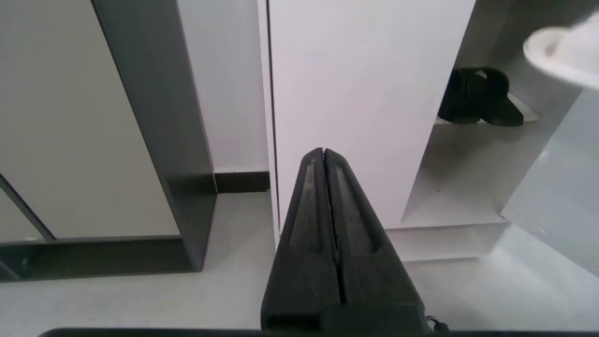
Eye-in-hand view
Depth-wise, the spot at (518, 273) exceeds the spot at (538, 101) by 5.9 inches.
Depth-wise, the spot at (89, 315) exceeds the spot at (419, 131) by 6.0 inches.
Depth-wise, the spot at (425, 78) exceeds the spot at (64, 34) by 2.5 inches.
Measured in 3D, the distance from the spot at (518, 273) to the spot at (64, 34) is 35.3 inches.
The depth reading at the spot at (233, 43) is 24.1 inches.
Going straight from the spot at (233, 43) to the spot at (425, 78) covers 15.1 inches.
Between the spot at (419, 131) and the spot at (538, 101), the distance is 9.8 inches.
